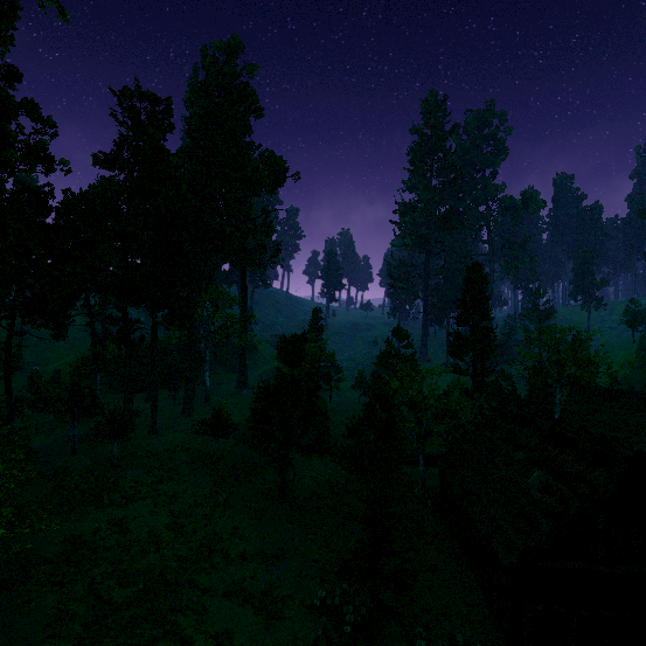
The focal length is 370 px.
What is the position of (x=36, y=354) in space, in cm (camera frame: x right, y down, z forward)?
(-5120, 574, 6614)

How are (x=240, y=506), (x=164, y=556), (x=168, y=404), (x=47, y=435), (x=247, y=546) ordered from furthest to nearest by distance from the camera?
(x=168, y=404) > (x=47, y=435) > (x=240, y=506) > (x=247, y=546) > (x=164, y=556)

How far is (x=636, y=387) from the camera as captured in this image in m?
60.1

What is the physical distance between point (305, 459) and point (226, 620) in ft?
68.2

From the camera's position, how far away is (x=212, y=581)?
1777 cm

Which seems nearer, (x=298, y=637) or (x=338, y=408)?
(x=298, y=637)

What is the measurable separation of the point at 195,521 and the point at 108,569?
502 centimetres

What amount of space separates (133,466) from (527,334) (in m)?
42.2

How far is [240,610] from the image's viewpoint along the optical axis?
16027mm

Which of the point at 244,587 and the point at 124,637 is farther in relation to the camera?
the point at 244,587

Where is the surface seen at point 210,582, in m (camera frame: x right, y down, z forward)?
(-5.34, 12.32, 17.69)

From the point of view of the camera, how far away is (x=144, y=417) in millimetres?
42005

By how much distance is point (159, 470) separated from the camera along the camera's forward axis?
2983 centimetres

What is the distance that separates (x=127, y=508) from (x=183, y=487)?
4.25m

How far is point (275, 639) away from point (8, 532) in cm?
1085

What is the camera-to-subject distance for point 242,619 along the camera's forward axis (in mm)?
15529

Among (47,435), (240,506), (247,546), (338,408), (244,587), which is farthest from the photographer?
(338,408)

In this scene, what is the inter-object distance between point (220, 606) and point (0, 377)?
50.8 meters

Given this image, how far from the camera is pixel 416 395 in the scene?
91.1ft

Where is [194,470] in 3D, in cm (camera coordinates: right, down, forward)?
(-1050, 1202, 3032)

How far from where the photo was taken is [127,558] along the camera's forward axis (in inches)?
713

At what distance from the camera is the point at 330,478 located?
31.8 meters

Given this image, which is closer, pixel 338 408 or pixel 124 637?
pixel 124 637
